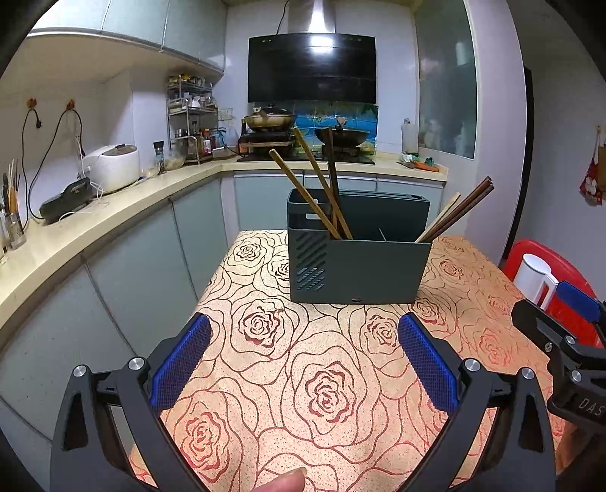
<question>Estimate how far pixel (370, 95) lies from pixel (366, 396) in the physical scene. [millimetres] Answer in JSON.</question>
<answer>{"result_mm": 1584}</answer>
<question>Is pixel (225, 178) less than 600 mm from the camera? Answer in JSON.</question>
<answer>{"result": false}</answer>
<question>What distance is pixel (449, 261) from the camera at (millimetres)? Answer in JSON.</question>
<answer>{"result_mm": 469}</answer>
